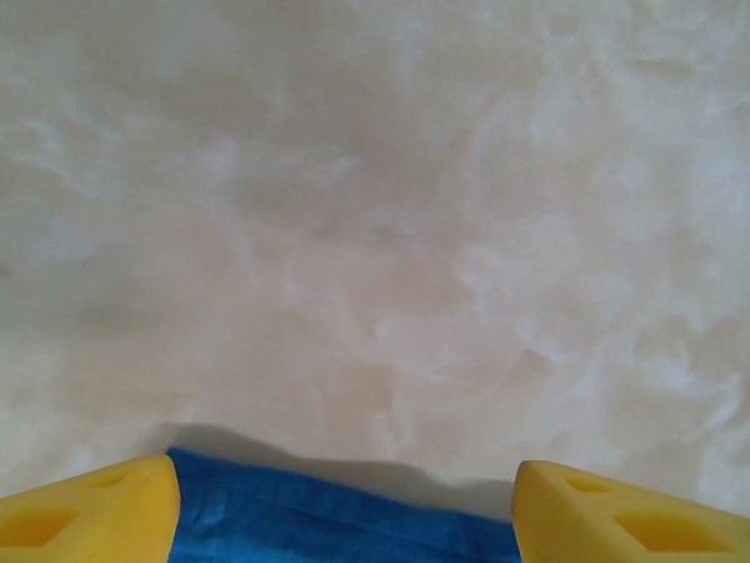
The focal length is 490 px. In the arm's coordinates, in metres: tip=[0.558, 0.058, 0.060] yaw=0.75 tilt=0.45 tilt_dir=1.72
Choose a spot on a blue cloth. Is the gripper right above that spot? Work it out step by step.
Blue cloth: pixel (268, 534)
Where the gripper would land: (306, 418)
Error right in the image ≈ -0.012 m
Error up in the image ≈ -0.026 m
Image right, in the arm's axes = (cos(yaw), sin(yaw)) = (cos(0.75), sin(0.75)) = (0.732, 0.682)
Image up, in the arm's axes = (-sin(yaw), cos(yaw)) = (-0.682, 0.732)
Move = error right × image right + error up × image up = -0.012 × (0.732, 0.682) + (-0.026) × (-0.682, 0.732) = (0.009, -0.027) m
New position = tip + move = (0.558, 0.058) + (0.009, -0.027) = (0.567, 0.031) m
Length of the move = √(0.009² + (-0.027)²) = 0.028 m
Lined up (within 0.02 m)? 0.028 ≥ 0.02, so no
